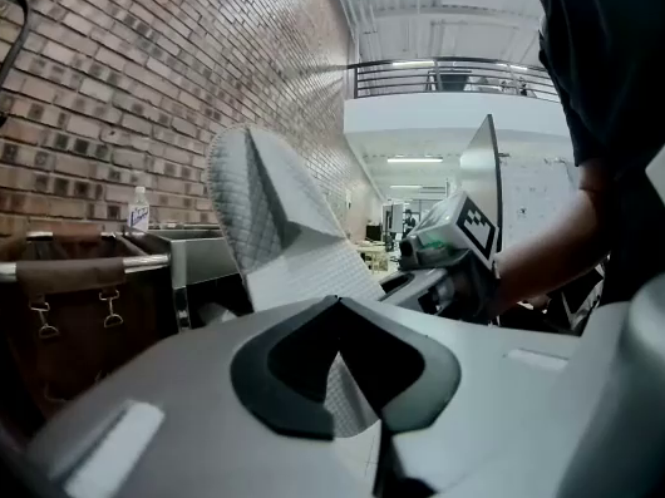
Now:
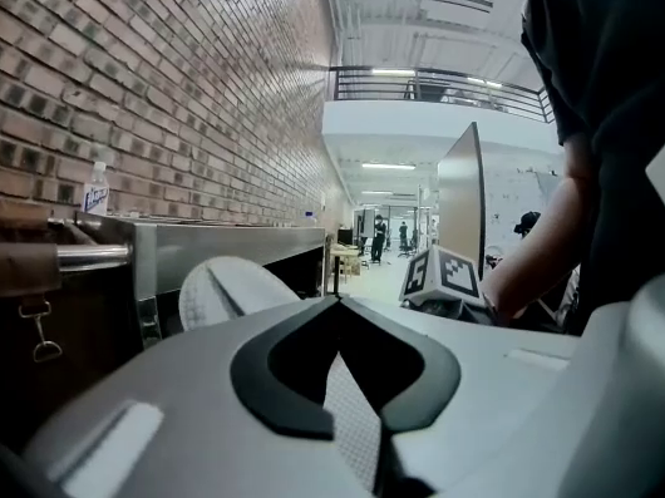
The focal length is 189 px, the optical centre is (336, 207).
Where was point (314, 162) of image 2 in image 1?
[336, 162]
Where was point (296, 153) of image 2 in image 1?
[317, 155]
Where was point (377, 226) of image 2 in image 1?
[406, 221]
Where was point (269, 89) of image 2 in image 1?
[284, 99]
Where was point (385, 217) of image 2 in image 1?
[415, 211]
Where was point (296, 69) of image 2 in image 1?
[311, 74]
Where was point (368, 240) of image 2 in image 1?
[397, 235]
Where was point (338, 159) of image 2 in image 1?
[363, 156]
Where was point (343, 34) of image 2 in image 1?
[358, 30]
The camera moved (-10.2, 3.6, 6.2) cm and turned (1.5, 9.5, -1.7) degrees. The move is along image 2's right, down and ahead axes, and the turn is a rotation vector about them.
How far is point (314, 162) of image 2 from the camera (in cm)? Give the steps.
Match in image 1: (336, 162)
Lens distortion: small
Corrected for the turn = (336, 162) rotated by (-1.5, -9.5, 1.7) degrees = (306, 166)
Disparity in x = 306 - 314 = -8 px, too small to triangulate
Depth: about 257.2 cm
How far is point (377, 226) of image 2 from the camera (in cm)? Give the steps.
Match in image 1: (406, 221)
Lens distortion: small
Corrected for the turn = (406, 221) rotated by (-1.5, -9.5, 1.7) degrees = (372, 227)
Disparity in x = 372 - 377 = -5 px, too small to triangulate
Depth: about 559.9 cm
